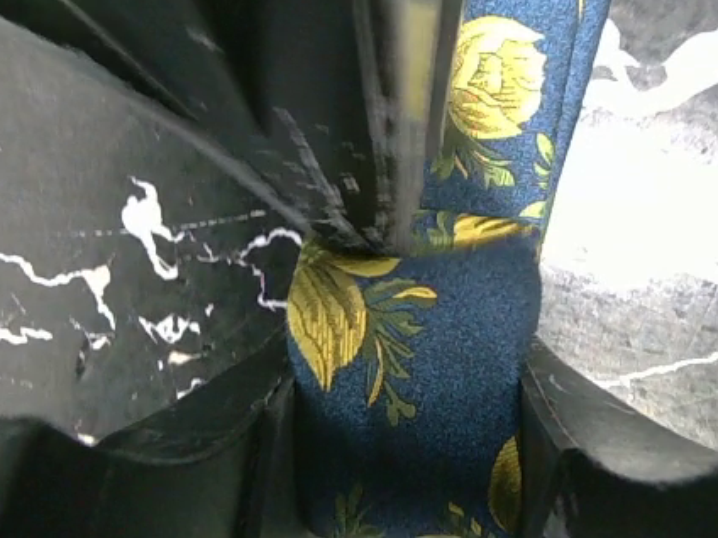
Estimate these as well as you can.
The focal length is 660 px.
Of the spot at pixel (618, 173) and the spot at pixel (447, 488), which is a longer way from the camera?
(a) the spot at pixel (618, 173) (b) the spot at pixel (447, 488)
(a) the spot at pixel (618, 173)
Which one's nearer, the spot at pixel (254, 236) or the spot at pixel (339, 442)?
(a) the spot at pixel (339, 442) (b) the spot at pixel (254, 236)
(a) the spot at pixel (339, 442)
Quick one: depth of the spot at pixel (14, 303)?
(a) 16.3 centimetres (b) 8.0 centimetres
(a) 16.3 centimetres
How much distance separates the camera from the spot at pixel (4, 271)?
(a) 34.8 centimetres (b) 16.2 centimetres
(b) 16.2 centimetres
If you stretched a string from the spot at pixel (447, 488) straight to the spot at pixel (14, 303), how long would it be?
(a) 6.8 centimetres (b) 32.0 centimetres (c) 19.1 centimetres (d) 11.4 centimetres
(d) 11.4 centimetres
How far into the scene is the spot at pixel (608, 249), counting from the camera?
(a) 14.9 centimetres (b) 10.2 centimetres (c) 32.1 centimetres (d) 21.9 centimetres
(a) 14.9 centimetres
